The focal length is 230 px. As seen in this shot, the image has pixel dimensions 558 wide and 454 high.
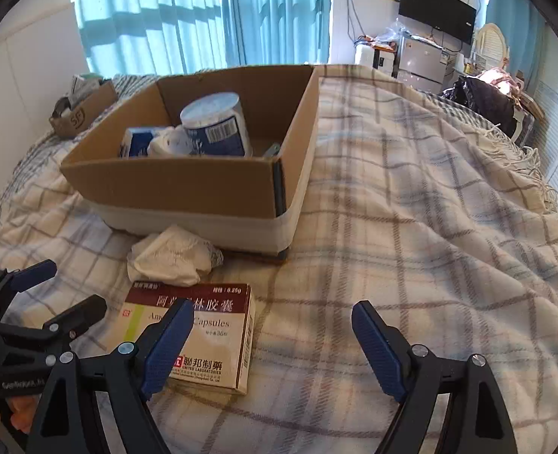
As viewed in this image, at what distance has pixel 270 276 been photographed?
18.8cm

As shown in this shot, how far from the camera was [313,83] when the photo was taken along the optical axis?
180mm

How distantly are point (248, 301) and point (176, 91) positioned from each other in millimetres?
284

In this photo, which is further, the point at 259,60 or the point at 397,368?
the point at 259,60

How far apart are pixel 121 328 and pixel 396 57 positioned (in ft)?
6.593

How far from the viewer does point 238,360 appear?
12.0cm

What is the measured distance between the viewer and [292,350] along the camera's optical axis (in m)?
0.147

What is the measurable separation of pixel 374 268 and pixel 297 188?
0.285 feet

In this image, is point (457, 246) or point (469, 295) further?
point (457, 246)

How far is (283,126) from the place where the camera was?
275 millimetres

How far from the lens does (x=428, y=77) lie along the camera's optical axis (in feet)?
4.126

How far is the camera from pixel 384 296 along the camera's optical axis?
15.2 cm

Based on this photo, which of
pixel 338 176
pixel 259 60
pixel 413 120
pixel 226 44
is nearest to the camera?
pixel 338 176

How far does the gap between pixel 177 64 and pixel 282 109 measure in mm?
1450

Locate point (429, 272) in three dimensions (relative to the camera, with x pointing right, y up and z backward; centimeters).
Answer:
(12.2, -3.5, -15.8)

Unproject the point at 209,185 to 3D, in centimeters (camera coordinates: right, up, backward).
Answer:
(-3.9, 2.3, -12.5)

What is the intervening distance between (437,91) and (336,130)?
1841 millimetres

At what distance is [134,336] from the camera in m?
0.129

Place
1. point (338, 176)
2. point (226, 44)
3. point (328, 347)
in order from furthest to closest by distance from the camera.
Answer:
1. point (226, 44)
2. point (338, 176)
3. point (328, 347)

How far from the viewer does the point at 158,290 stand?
0.518 feet

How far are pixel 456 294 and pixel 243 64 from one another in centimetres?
246.4

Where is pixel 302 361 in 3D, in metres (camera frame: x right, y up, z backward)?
(0.016, -0.092, -0.141)

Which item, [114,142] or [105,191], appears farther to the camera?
[114,142]
